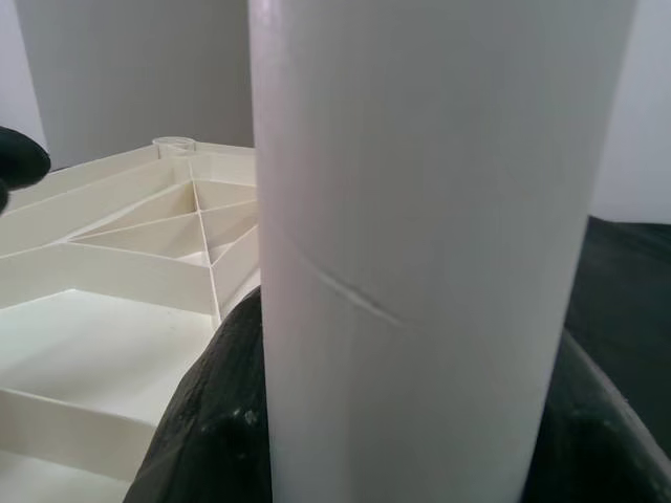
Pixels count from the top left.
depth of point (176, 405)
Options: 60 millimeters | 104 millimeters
60 millimeters
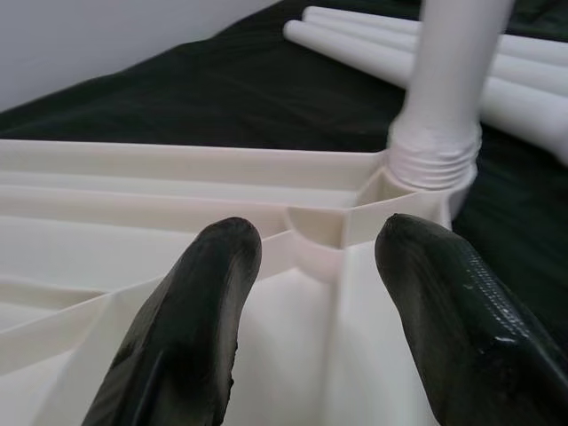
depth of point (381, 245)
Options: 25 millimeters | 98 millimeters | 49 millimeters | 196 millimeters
98 millimeters
